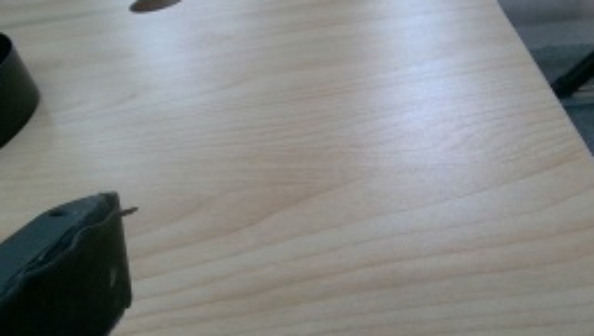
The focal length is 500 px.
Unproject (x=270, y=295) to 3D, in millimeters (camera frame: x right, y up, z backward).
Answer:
(-8, -41, -162)

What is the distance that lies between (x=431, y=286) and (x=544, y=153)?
0.079 m

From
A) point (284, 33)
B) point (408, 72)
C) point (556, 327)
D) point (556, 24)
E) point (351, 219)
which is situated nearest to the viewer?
point (556, 327)

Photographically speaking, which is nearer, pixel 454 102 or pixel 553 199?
pixel 553 199

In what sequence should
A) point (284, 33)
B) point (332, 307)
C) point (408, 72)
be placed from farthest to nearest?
point (284, 33), point (408, 72), point (332, 307)

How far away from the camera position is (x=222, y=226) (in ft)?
0.633

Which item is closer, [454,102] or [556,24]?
[454,102]

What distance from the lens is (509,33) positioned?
10.64 inches

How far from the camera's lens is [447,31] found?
11.23 inches

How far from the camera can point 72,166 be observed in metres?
0.249

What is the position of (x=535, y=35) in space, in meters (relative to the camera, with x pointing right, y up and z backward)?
(0.824, 0.458, -1.687)

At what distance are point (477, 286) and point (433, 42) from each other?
170 millimetres

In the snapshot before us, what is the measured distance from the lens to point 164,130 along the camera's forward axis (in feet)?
0.852

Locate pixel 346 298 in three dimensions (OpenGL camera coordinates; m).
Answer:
(0.016, -0.041, -0.155)

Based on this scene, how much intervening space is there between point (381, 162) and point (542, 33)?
69.08 inches

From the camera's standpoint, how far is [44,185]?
0.789 ft

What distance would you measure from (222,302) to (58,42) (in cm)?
31.4

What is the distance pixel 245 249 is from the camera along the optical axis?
18.0cm

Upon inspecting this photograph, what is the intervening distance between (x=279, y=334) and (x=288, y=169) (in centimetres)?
8.0

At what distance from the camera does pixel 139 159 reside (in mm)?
242

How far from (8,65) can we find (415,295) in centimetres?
25.6

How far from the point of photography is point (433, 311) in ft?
0.473

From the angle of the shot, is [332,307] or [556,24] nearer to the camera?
[332,307]
